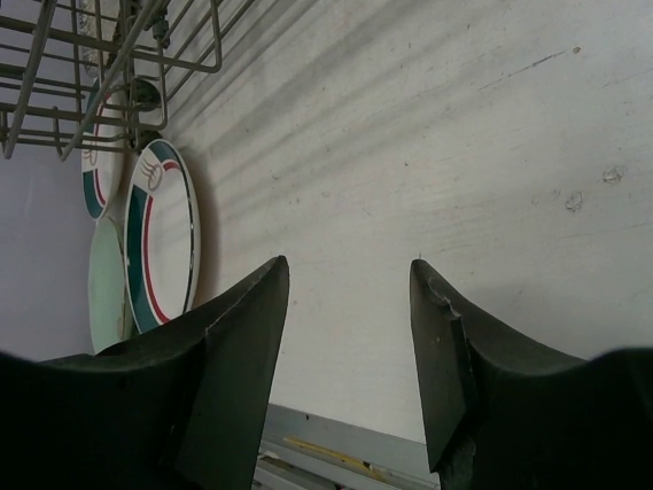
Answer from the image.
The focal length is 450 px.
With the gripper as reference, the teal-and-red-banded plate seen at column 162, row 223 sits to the left.
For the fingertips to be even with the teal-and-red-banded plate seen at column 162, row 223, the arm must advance 0.21 metres.
